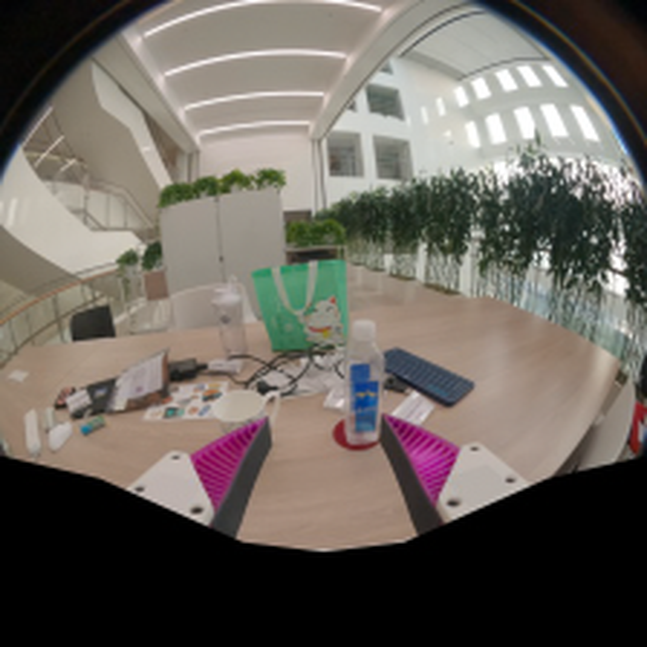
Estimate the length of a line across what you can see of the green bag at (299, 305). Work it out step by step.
Real span ≈ 24.3 cm
Opposite edges: (264, 311), (344, 299)
Span in the image = √((344 - 264)² + (311 - 299)²) = 81 px
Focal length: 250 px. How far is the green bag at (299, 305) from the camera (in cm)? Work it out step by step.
Depth = focal length · real span / span in the image = 250 · 24.3 / 81 = 75.0 cm
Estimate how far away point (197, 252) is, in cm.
267.9
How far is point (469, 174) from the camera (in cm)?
208.2
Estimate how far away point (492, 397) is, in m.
0.46
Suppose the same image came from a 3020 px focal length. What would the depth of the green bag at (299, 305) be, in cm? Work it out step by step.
Depth = focal length · real span / span in the image = 3020 · 24.3 / 81 = 906.0 cm
